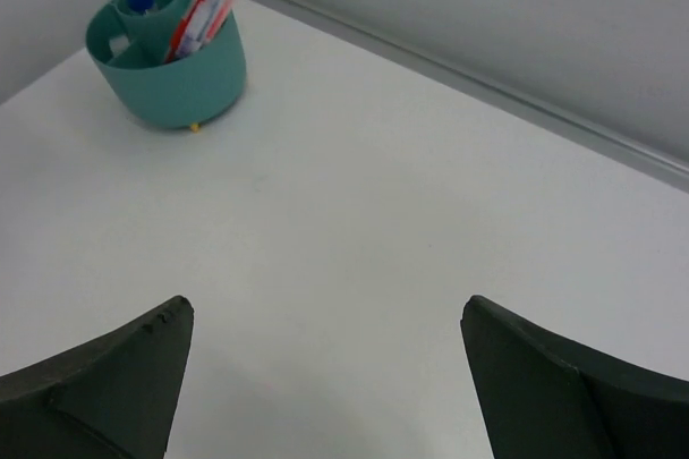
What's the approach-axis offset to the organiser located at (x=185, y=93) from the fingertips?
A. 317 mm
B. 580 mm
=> A
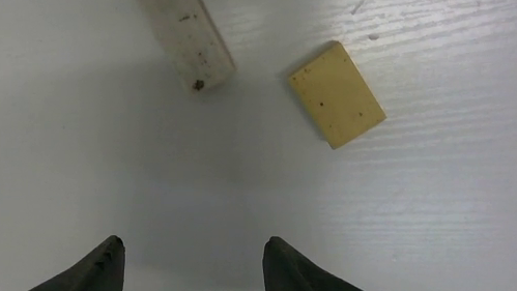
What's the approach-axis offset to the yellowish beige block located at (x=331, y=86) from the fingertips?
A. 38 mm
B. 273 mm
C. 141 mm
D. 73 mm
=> A
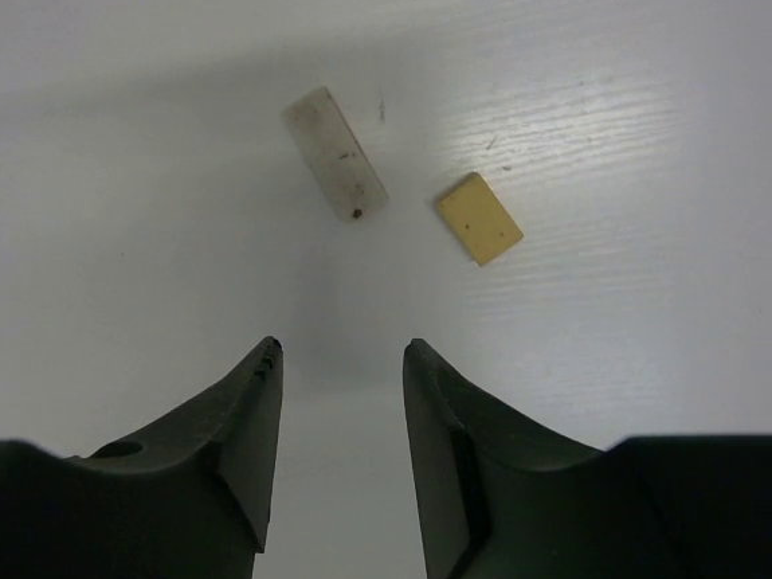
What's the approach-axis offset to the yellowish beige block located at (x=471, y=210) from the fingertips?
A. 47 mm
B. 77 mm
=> B
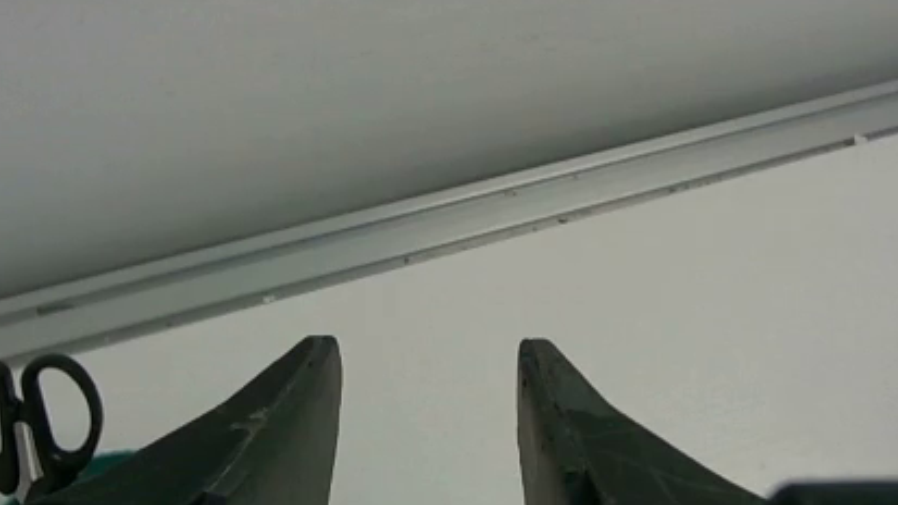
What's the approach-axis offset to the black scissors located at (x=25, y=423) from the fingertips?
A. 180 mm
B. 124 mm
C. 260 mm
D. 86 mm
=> D
